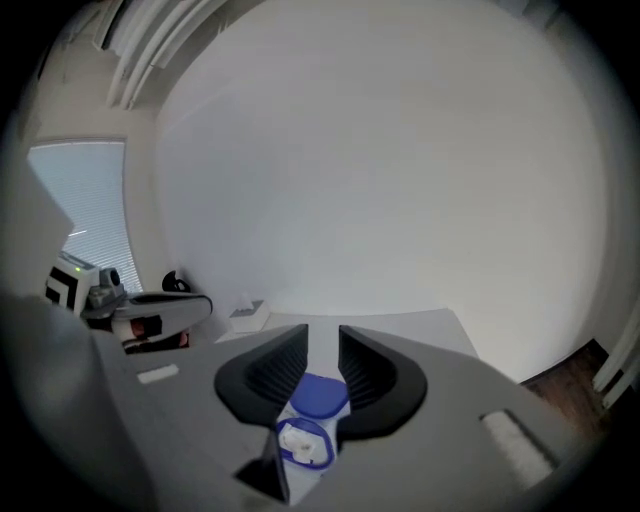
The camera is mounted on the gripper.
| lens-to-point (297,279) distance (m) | 0.510 |
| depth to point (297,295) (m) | 0.530 |
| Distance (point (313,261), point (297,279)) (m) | 0.096 |
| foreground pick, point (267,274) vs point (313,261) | point (313,261) |
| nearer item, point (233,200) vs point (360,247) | point (360,247) |
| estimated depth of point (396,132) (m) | 0.295 |
